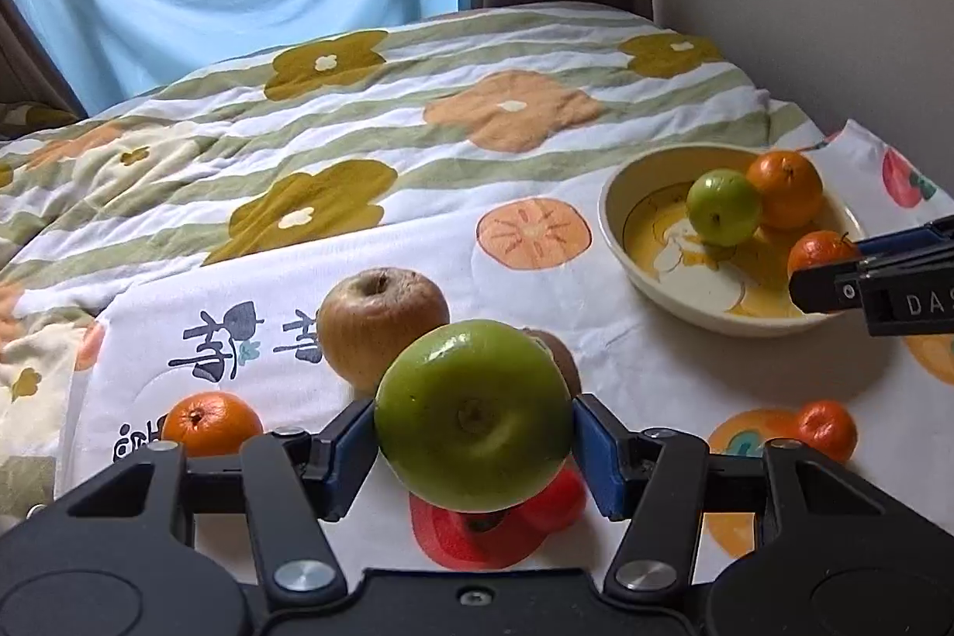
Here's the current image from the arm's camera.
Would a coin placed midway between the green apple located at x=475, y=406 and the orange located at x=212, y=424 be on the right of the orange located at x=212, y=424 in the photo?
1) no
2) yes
2) yes
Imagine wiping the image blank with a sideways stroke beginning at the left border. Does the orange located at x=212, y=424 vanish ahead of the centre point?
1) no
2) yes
2) yes
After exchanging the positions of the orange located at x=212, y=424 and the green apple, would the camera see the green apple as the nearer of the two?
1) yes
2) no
2) no
